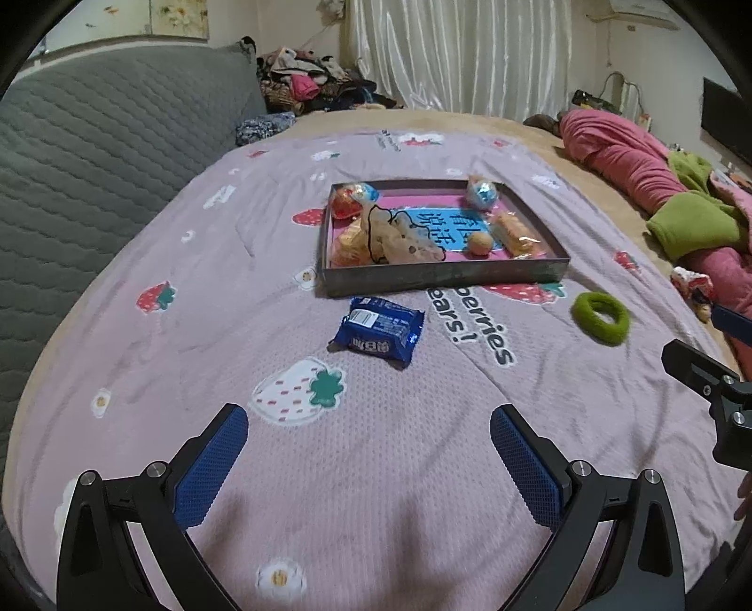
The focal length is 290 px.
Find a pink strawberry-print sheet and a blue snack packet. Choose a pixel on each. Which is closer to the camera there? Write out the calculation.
Pink strawberry-print sheet: at (387, 499), depth ~ 16.2 cm
Blue snack packet: at (379, 327), depth ~ 24.2 cm
Depths: 16.2 < 24.2
Answer: pink strawberry-print sheet
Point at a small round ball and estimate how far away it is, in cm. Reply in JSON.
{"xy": [479, 240], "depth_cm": 32.2}
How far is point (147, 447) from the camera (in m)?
0.178
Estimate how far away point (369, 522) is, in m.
0.151
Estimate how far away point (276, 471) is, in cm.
17.5
